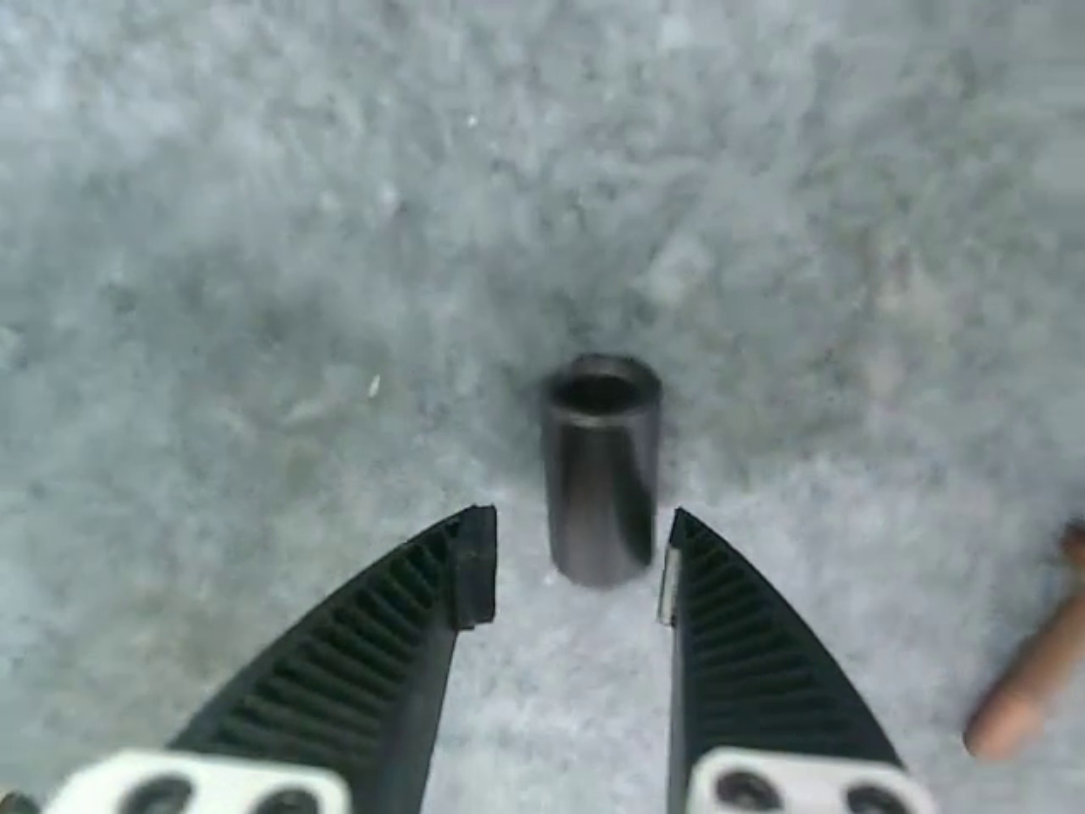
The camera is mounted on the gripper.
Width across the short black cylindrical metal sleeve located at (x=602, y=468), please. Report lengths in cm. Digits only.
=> 1.7
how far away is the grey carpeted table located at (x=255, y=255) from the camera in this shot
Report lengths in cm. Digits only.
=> 10.7
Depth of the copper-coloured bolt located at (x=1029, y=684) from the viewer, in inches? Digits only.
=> 6.1
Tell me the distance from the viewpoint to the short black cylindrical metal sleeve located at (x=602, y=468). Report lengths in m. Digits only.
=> 0.110
